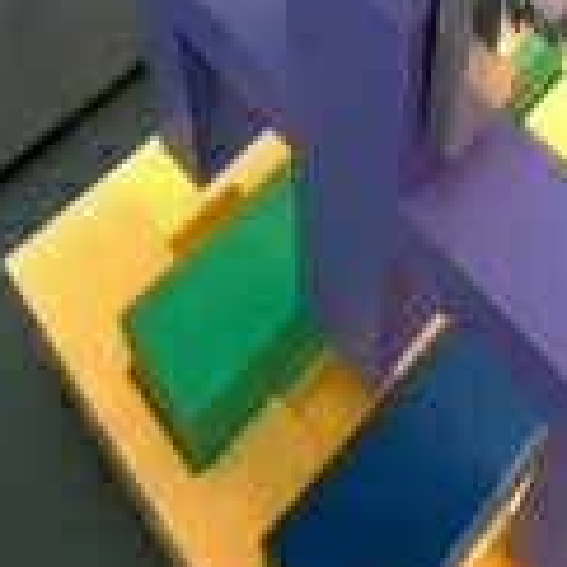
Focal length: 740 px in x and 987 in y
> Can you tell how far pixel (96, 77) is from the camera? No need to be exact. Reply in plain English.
About 0.37 m.
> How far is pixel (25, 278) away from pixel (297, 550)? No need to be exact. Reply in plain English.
Best guess: 0.13 m.
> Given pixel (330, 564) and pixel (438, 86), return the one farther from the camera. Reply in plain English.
Probably pixel (330, 564).
